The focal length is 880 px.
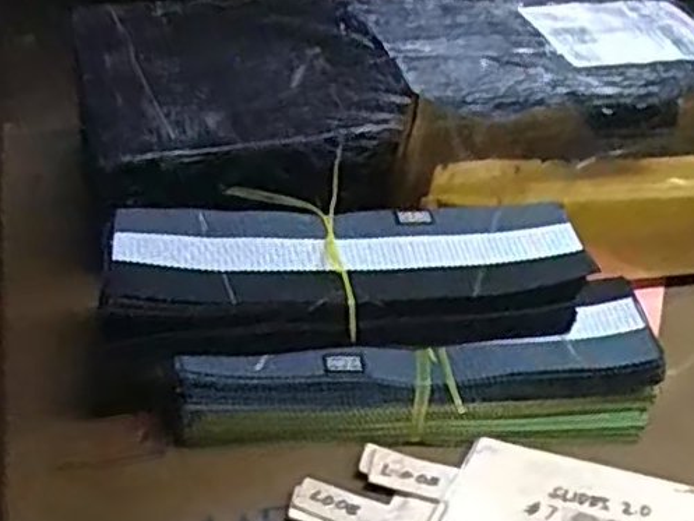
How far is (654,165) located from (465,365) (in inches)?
8.31

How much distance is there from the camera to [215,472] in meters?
0.504

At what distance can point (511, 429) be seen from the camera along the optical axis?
53.3 cm

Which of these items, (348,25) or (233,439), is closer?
(233,439)

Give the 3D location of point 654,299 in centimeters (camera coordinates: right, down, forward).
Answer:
(23.2, 3.0, 66.8)

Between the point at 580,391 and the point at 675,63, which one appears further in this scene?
the point at 675,63

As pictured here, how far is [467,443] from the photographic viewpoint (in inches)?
21.01

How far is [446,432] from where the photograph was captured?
52.9 centimetres

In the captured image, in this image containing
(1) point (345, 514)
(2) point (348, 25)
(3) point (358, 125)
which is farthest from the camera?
(2) point (348, 25)

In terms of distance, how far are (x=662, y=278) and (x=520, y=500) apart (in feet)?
0.830

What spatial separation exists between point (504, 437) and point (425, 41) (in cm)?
29.9

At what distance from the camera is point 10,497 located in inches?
18.62

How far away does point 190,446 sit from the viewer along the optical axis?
1.678 ft

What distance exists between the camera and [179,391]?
0.491 metres

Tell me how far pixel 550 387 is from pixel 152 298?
235mm

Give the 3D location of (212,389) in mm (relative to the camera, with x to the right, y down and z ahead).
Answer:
(-75, 72, 492)

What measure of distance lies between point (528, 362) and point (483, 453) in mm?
61

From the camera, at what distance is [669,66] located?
68.3cm

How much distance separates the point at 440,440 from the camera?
533 mm

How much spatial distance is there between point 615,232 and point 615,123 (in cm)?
7.9

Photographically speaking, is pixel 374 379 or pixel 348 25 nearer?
pixel 374 379

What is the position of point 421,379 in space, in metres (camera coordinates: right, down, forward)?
(0.042, 0.068, 0.506)

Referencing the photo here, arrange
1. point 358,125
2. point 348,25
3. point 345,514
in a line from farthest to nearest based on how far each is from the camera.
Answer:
point 348,25
point 358,125
point 345,514
